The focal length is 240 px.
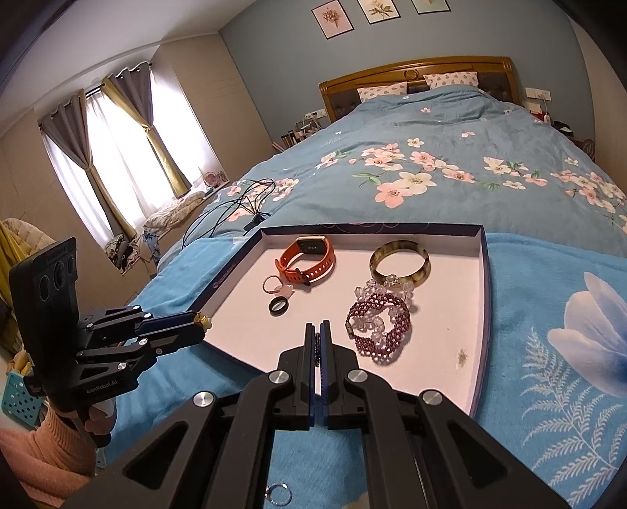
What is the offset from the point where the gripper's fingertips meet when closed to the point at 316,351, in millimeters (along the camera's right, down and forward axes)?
(0, -2, -29)

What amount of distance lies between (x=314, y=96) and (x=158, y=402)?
8.682ft

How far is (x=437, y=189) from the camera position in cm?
42.8

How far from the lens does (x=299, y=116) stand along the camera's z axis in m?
2.258

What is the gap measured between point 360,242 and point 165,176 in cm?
262.0

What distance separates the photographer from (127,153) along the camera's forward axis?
1.654 meters

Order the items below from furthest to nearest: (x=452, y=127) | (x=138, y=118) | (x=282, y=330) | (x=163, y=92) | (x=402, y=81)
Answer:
(x=163, y=92) → (x=138, y=118) → (x=402, y=81) → (x=452, y=127) → (x=282, y=330)

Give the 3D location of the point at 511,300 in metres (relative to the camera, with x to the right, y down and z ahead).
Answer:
(0.166, 0.024, 0.152)

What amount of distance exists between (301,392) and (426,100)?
1.886 m

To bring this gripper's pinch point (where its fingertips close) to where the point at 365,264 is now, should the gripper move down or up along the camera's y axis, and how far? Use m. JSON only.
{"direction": "up", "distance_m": 0.043}

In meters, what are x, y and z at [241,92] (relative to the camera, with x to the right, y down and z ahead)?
(-0.864, -2.101, 2.157)

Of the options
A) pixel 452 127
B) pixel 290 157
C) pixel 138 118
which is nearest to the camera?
pixel 452 127

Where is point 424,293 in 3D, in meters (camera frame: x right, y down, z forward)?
(0.098, 0.019, 0.199)

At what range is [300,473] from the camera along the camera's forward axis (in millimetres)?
122

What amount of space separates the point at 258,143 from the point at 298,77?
94.9 cm

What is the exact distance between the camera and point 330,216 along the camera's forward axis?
49.5cm

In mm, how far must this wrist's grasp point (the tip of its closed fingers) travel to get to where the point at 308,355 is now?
38

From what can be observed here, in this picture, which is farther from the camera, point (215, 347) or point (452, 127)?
point (452, 127)

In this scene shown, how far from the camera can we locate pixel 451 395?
127 millimetres

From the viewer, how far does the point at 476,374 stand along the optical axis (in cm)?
12.4

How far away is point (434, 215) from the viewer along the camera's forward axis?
381 millimetres

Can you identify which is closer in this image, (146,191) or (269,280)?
(269,280)

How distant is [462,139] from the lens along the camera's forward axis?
0.686 meters

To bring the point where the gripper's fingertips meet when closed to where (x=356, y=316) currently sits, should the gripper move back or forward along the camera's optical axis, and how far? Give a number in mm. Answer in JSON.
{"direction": "forward", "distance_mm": 71}

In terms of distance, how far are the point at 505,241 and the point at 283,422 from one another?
0.253 metres

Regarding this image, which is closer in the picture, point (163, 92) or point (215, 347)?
point (215, 347)

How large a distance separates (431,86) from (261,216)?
5.621 feet
